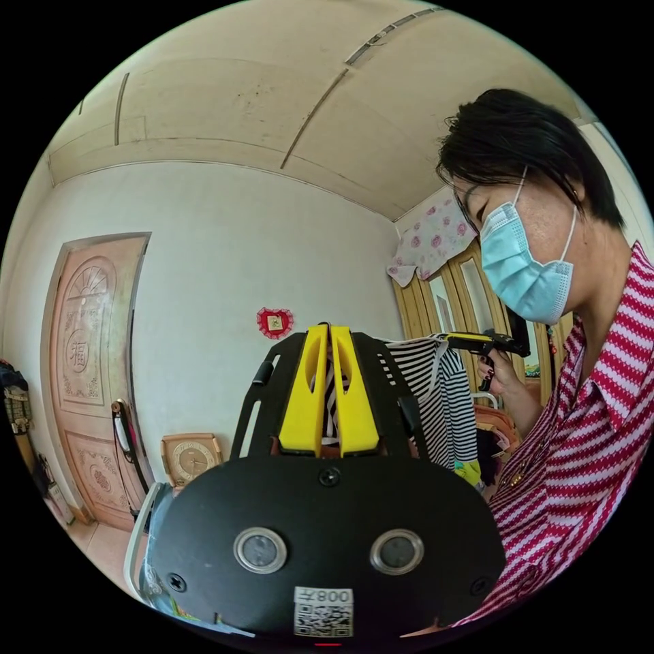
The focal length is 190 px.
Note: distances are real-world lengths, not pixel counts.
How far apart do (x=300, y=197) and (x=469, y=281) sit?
2703 millimetres

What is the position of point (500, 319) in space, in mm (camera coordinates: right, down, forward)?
(2118, -171, 1821)

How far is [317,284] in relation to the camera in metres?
2.315

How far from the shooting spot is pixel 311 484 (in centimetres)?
4.6

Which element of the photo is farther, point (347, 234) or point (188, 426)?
point (347, 234)

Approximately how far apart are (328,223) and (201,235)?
5.776 ft

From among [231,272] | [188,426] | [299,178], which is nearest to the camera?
[188,426]

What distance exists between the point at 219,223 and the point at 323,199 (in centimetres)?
171.7

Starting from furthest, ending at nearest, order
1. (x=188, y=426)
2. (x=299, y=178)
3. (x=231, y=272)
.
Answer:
(x=299, y=178)
(x=231, y=272)
(x=188, y=426)

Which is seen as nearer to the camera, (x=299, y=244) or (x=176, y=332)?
(x=176, y=332)

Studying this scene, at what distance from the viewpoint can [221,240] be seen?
1745mm

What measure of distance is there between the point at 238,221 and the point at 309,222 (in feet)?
3.246

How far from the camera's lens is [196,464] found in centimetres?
121.2

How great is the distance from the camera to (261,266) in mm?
1963

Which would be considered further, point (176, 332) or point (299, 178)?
point (299, 178)

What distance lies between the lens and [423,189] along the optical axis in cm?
254.4

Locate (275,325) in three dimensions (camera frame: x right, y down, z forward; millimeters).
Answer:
(-574, -87, 1956)

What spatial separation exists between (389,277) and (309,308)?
67.14 inches

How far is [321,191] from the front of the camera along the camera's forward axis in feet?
8.714

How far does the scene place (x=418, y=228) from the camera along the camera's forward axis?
8.535 ft

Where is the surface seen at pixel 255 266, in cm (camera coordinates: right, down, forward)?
(-82.0, -72.7, 192.0)

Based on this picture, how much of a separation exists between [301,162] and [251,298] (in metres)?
2.134

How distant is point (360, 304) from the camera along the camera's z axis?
263.3cm
